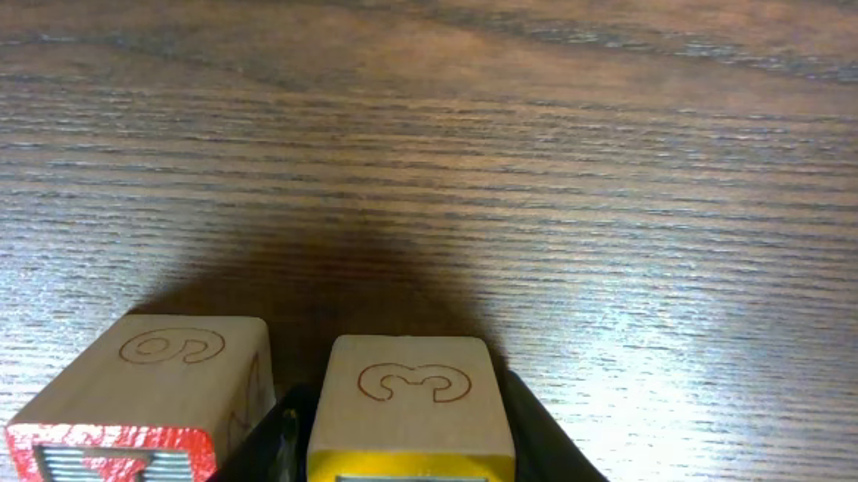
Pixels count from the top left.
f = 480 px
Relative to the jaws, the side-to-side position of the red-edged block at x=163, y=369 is 3.6 cm to the left.
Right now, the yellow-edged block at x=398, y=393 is 1.8 cm from the gripper tips.
